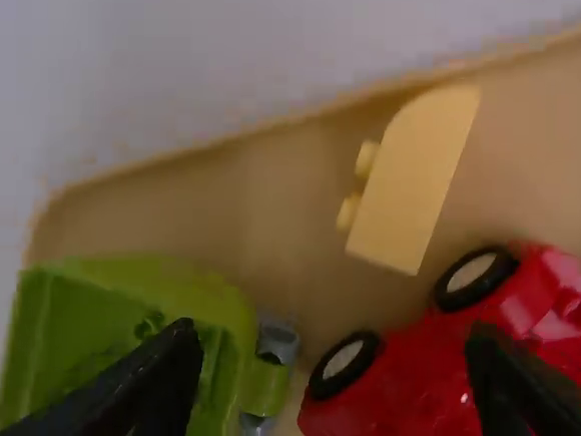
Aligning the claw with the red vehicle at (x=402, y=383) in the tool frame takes 0.020 metres right and 0.024 metres down.
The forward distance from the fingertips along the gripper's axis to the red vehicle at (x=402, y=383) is 0.007 metres.
